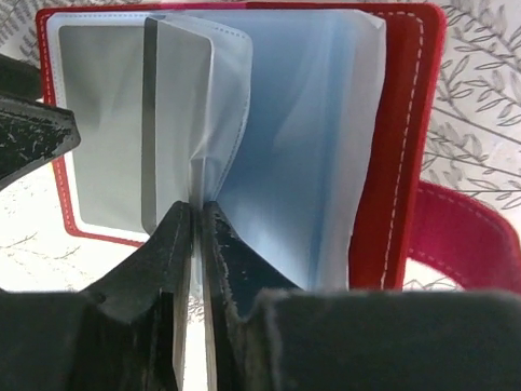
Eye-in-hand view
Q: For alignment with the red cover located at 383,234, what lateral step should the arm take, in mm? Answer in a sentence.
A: Measured sideways from the fingers, the position of the red cover located at 383,234 is 57 mm to the right.
